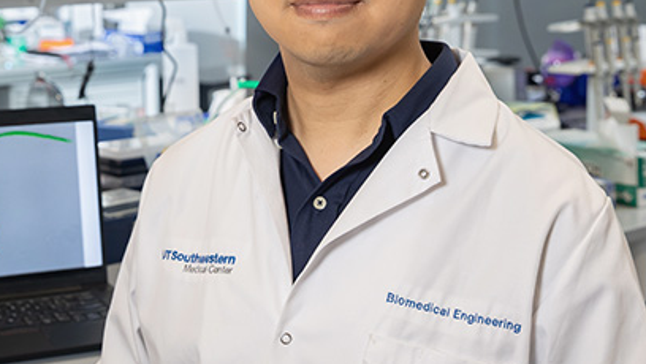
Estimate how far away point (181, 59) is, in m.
3.459
